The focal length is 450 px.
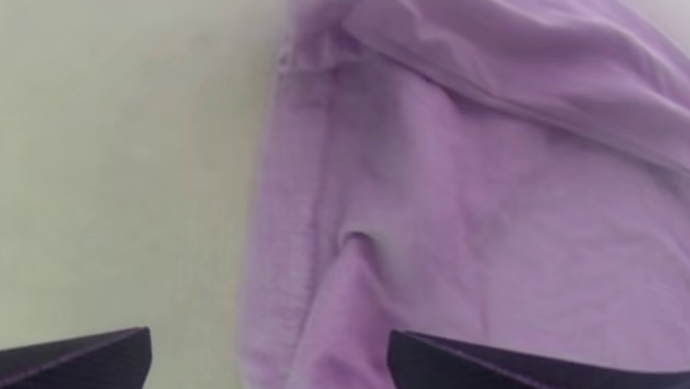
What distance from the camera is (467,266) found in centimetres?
16.6

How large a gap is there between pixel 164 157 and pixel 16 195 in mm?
63

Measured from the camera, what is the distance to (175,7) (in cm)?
17.7

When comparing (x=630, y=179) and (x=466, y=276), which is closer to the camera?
(x=466, y=276)

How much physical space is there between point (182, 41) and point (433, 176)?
0.11 m

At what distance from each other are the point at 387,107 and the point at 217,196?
0.07 m

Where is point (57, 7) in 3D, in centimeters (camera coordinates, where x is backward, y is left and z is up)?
(-16.7, 12.9, 9.1)

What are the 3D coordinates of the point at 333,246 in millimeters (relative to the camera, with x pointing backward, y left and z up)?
(-160, 4, -18)

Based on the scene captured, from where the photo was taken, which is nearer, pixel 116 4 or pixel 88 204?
pixel 88 204

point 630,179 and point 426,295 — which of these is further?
point 630,179

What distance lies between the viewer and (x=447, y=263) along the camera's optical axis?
0.521 ft

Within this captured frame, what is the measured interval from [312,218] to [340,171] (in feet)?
0.07

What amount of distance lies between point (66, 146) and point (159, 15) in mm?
70

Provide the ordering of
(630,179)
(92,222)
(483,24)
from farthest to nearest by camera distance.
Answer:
(630,179)
(483,24)
(92,222)

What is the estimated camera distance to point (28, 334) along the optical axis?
130mm

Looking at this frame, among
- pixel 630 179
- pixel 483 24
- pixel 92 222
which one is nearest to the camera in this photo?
pixel 92 222

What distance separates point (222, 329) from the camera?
0.15m

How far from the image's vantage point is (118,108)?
16.0cm

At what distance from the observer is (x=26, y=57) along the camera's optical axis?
0.517 feet

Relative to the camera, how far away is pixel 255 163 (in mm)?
164

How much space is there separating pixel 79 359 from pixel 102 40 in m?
0.15

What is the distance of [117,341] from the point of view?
8.1 cm

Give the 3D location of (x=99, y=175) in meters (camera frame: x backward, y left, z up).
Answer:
(-0.151, 0.091, 0.008)
